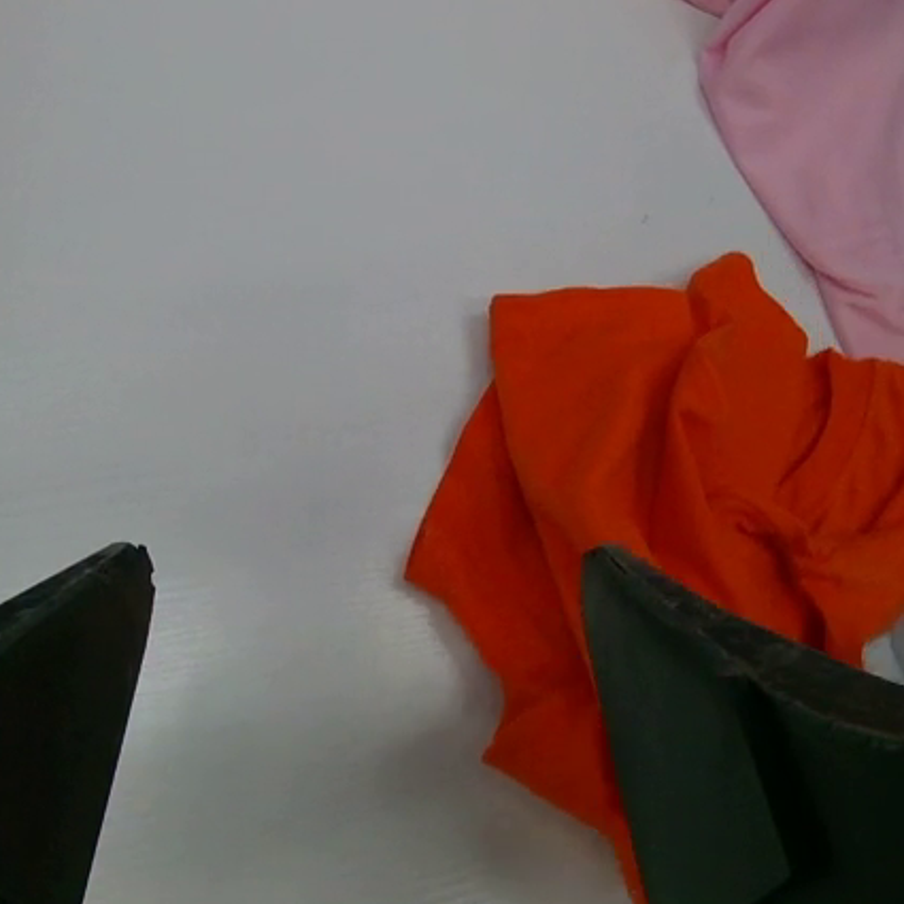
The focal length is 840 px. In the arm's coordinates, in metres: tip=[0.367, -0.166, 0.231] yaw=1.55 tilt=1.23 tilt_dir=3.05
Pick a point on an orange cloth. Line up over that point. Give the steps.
Orange cloth: pixel (664, 424)
Spot straight below the gripper: (284, 671)
Error right in the image ≈ 0.163 m
Error up in the image ≈ 0.107 m
Image right, in the arm's axes = (cos(yaw), sin(yaw)) = (cos(1.55), sin(1.55)) = (0.021, 1.000)
Image up, in the arm's axes = (-sin(yaw), cos(yaw)) = (-1.000, 0.021)
Move = error right × image right + error up × image up = 0.163 × (0.021, 1.000) + 0.107 × (-1.000, 0.021) = (-0.104, 0.165) m
Goal = tip + move = (0.367, -0.166) + (-0.104, 0.165) = (0.263, -0.001) m
Length of the move = √((-0.104)² + 0.165²) = 0.195 m
Lined up already (within 0.02 m)? 0.195 ≥ 0.02, so no
